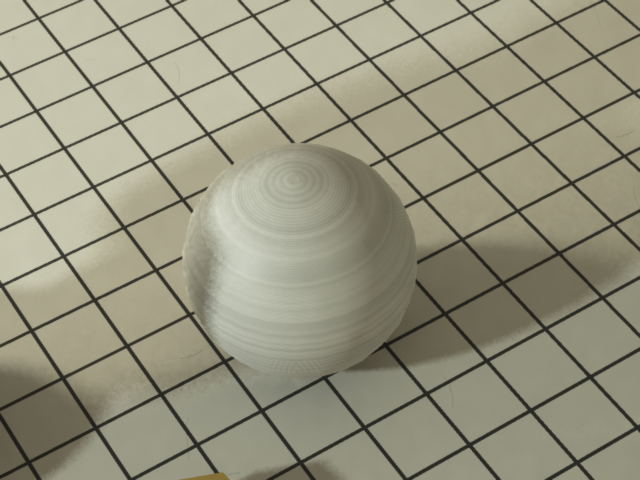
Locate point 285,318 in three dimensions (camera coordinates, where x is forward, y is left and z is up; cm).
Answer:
(45.1, 0.9, -2.1)

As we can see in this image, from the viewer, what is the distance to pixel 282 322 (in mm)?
452

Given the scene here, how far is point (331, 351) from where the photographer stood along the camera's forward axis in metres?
0.46

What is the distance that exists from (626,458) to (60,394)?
0.538 feet

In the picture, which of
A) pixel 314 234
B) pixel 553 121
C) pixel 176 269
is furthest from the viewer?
pixel 553 121

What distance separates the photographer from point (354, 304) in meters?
0.45

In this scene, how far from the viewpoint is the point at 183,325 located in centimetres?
51.0

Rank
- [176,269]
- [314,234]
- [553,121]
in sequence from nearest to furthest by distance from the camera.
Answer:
[314,234] < [176,269] < [553,121]

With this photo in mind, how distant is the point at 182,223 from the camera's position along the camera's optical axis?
0.54 meters

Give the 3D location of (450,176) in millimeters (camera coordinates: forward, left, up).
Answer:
(546, -42, 21)

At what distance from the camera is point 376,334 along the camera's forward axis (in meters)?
0.47

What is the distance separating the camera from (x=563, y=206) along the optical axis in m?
0.54

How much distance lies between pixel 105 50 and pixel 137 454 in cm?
17.2

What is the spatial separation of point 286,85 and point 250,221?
0.442 feet

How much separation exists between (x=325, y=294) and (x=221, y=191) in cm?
4.2

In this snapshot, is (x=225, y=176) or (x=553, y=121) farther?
(x=553, y=121)

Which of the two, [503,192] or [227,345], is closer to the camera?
[227,345]

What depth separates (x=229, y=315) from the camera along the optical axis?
1.501ft

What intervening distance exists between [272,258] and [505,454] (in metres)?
0.09

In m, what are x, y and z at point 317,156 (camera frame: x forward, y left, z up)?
(0.465, 0.001, 0.023)

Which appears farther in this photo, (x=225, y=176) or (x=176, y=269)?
(x=176, y=269)

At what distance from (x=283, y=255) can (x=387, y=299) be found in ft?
0.11

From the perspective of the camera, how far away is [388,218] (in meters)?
0.46
